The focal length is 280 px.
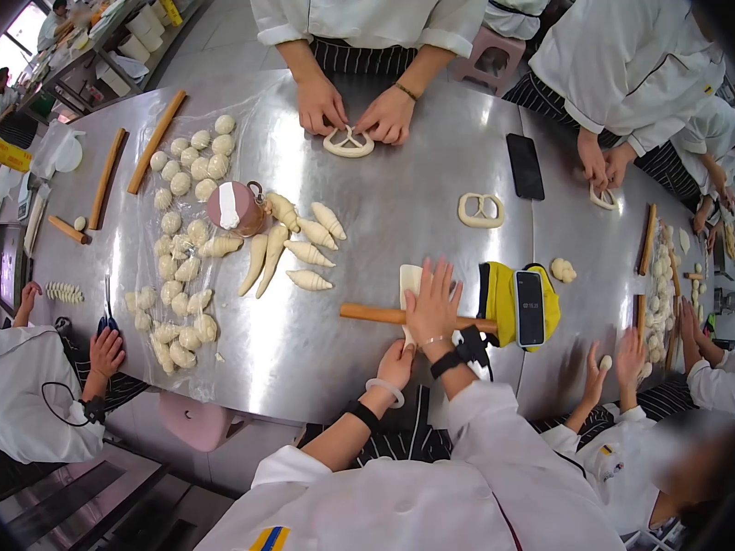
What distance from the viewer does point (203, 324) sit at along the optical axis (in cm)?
45.8

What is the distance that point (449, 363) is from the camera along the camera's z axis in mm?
418

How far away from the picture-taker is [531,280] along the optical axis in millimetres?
521

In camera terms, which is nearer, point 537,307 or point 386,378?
point 386,378

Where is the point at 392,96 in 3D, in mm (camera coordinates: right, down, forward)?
(51, -346, 465)

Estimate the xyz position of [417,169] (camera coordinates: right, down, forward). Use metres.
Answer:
(0.101, -0.211, 0.529)

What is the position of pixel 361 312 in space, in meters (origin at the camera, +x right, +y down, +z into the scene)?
(-0.011, 0.064, 0.489)

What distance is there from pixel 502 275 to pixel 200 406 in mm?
959

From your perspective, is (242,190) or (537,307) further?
(537,307)

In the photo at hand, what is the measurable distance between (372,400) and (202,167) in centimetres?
54.4

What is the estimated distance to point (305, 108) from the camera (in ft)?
1.530

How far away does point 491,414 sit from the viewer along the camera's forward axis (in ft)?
1.101

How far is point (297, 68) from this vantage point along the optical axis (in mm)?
427

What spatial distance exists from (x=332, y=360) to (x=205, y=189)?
0.420m

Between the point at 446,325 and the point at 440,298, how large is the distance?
4.8 centimetres

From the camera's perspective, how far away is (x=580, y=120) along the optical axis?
438mm

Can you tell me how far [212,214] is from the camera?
40.3cm

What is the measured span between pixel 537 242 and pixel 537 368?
0.284 meters

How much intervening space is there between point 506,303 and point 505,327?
48 mm

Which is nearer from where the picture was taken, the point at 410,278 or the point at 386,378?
the point at 386,378

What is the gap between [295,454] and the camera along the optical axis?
0.946ft
